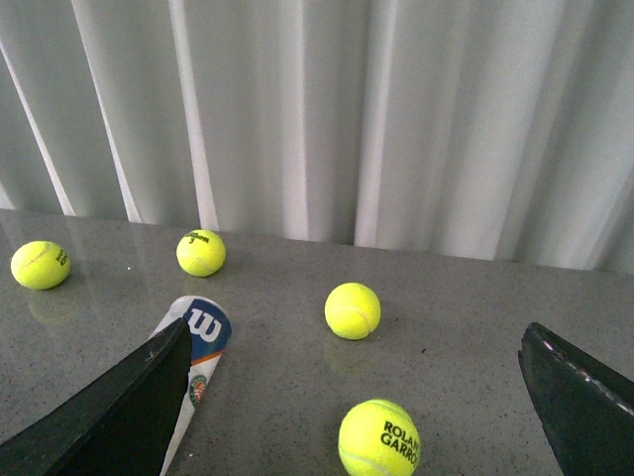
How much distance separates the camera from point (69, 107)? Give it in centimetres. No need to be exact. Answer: approximately 64 cm
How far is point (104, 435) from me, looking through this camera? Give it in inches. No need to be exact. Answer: approximately 3 in
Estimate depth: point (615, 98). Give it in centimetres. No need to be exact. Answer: approximately 51 cm
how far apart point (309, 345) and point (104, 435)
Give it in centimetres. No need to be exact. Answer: approximately 42 cm
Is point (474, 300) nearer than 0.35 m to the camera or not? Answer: no
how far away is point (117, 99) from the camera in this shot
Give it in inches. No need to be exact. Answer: approximately 23 in
